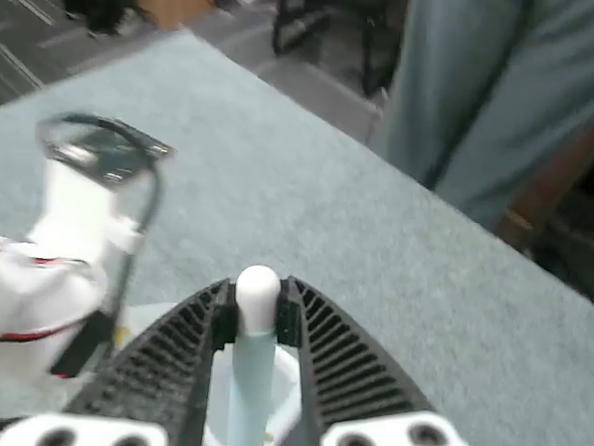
camera distance: the pale blue pen at (250, 372) less than the wooden box at (175, 0)?
=> yes
Let me check the distance from the pale blue pen at (250, 372) to the point at (416, 347). In cm, please.
=> about 32.0 centimeters
Next: the point at (222, 400) or the point at (318, 132), which is closer to the camera?
=> the point at (222, 400)
Given the point at (256, 116) and the point at (317, 402), return the one farther from the camera.
=> the point at (256, 116)
Judging from the image, how far is the point at (318, 132) from the wooden box at (175, 0)? In cm, please.
=> about 163.2 centimeters
Tell me how far it is between the point at (317, 402) and the point at (222, 400). In cm, please.
=> about 32.0 centimeters
Would the point at (68, 125) be farther from the viewpoint than the point at (282, 444)?
=> yes
Depth estimate for the point at (416, 347), please. In cm, please.
=> about 42.2 centimeters
